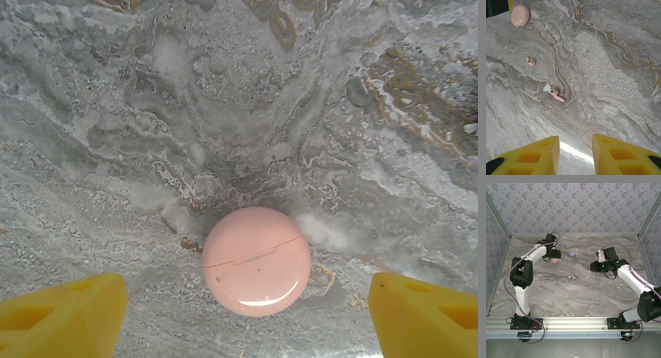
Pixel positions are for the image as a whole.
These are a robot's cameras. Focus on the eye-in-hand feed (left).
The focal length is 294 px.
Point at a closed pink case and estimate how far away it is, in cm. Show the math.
Position in the image: (256, 261)
Edges: (250, 207), (263, 316)
Apparent size = √((263 − 250)² + (316 − 207)²) = 110 px
Physical size ≈ 4.9 cm
Depth = focal length × physical size / apparent size = 294 × 4.9 / 110 = 13.1 cm
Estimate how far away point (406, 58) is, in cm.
14.4
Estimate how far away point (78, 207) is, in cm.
14.3
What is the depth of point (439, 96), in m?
0.146
